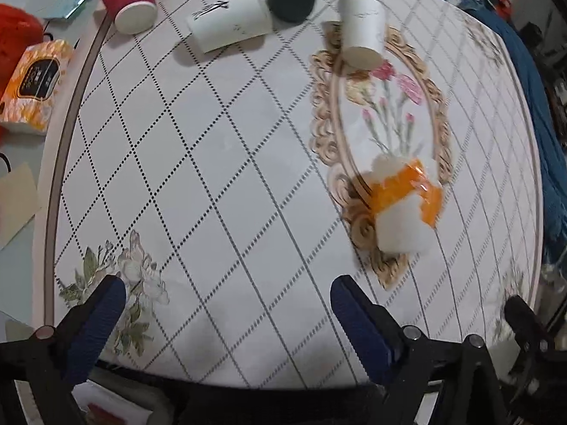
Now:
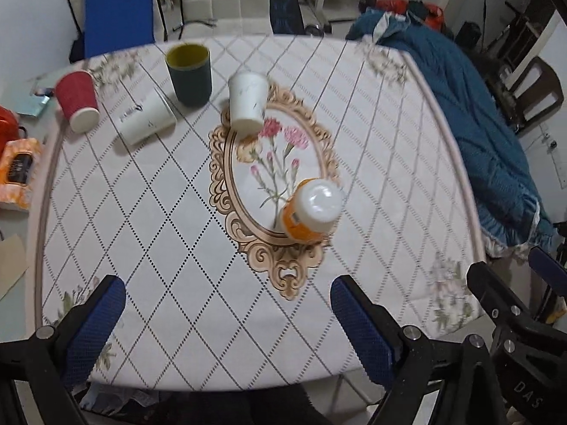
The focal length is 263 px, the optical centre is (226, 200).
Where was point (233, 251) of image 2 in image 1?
[334, 216]
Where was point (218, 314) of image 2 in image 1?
[303, 299]
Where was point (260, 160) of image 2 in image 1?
[372, 105]
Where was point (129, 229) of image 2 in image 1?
[191, 167]
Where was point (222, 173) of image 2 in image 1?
[327, 111]
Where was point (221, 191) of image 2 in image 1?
[326, 133]
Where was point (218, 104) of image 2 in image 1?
[321, 26]
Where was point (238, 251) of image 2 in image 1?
[340, 218]
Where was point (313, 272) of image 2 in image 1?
[415, 258]
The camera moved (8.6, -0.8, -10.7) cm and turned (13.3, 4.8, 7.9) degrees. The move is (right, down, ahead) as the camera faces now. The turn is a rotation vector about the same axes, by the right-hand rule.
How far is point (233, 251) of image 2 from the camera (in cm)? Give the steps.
In image 1: (334, 216)
Lens distortion: too large to triangulate
Depth by eye ≈ 36.3 cm
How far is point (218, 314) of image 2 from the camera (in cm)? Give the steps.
In image 1: (303, 299)
Lens distortion: too large to triangulate
Depth by eye ≈ 33.3 cm
